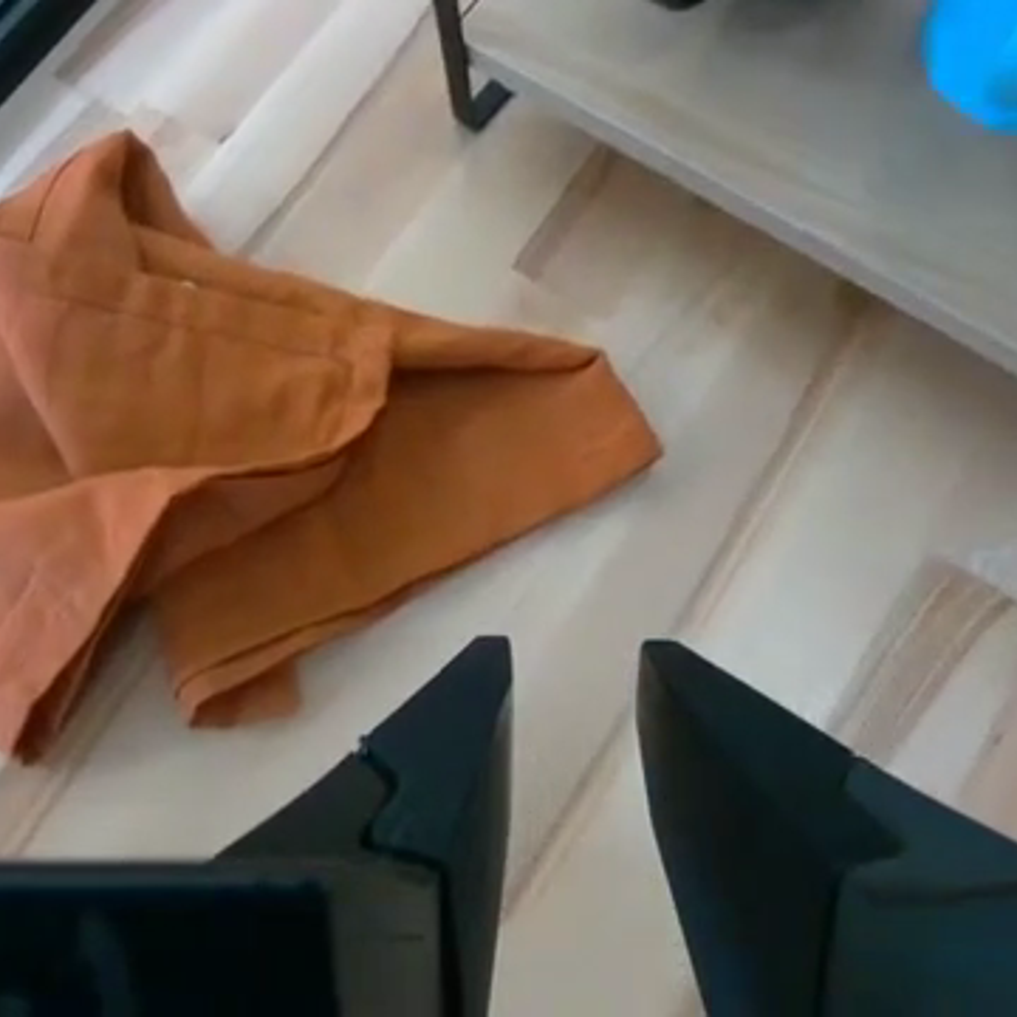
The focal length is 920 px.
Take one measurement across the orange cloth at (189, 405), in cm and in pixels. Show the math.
True span ≈ 20.0 cm
Edges: (35, 181), (344, 631)
Apparent span = √((344 − 35)² + (631 − 181)²) = 546 px
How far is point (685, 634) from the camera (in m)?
0.31
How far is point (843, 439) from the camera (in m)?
0.32
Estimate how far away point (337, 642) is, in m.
0.32
